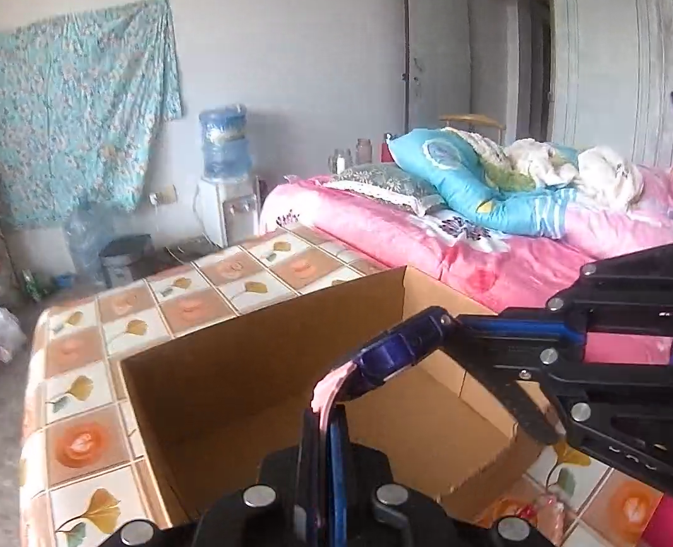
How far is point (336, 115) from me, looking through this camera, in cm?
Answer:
234.4 centimeters
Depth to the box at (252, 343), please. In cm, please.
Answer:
34.1 centimeters
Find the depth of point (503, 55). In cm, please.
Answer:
279.9 centimeters
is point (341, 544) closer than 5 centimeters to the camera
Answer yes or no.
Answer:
no
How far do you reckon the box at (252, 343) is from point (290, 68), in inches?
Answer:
84.9 inches
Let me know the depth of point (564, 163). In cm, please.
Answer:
99.3 centimeters
